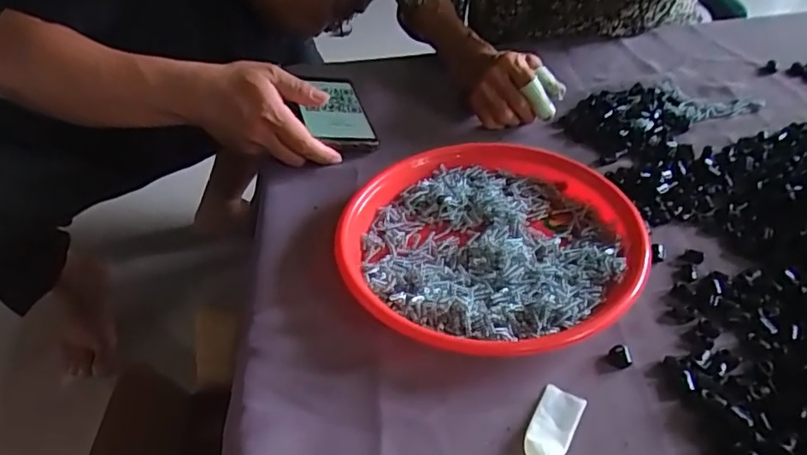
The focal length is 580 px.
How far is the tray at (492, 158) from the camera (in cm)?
46.9
